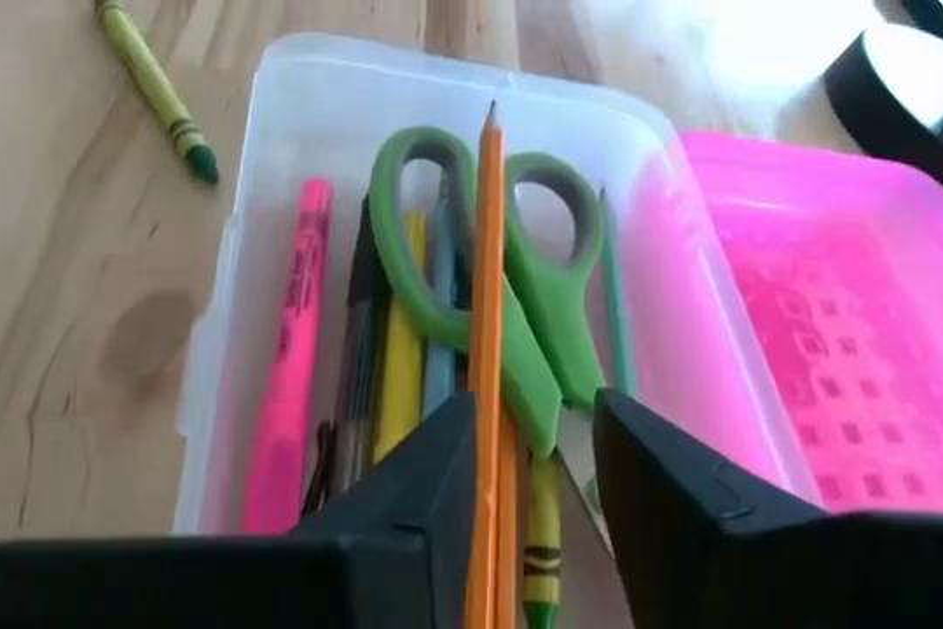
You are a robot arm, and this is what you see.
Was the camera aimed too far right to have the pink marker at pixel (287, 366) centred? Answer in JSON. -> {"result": "yes"}
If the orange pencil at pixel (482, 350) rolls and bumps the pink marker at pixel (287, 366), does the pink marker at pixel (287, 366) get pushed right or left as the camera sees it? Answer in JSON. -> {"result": "left"}
